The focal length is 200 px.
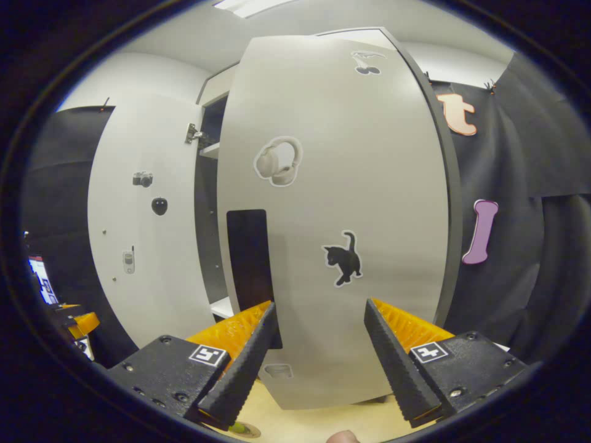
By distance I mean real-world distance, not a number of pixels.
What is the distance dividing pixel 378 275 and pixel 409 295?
56 mm

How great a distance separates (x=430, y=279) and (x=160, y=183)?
1.613ft

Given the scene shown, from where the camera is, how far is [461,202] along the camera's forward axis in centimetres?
17.8

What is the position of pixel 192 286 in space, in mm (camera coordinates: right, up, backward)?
(-237, -164, -382)

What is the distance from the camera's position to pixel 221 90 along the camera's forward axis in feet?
1.203

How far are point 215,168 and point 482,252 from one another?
0.984m

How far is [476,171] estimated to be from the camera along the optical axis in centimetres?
49.9

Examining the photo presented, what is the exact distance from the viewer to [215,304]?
43.1cm

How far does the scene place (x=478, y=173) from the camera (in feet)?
1.630

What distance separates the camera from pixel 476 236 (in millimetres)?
518

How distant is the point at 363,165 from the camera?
216 mm

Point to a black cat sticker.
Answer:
(343, 258)

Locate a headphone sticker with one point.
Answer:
(277, 161)

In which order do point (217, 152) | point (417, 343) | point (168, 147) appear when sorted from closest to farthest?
point (417, 343) → point (168, 147) → point (217, 152)

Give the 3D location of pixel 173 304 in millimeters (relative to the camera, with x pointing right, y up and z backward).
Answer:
(-264, -194, -325)

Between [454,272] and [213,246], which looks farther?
[213,246]

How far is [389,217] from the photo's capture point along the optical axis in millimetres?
211

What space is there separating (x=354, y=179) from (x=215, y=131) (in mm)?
426

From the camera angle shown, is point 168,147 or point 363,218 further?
point 168,147
